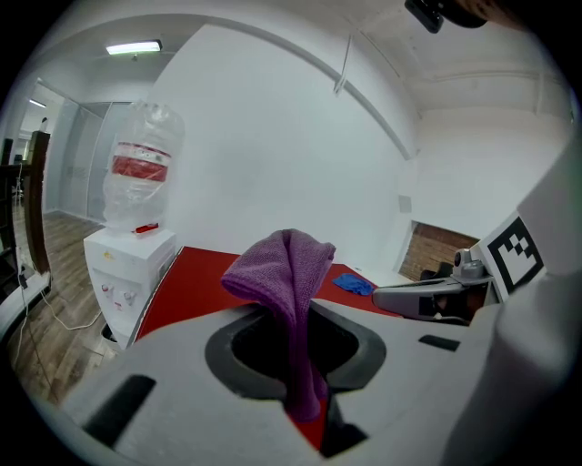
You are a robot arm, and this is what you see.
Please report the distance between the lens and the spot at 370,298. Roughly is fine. 67 cm
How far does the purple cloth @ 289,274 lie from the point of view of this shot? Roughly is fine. 10 cm
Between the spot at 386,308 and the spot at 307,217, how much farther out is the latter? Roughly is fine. 76 cm
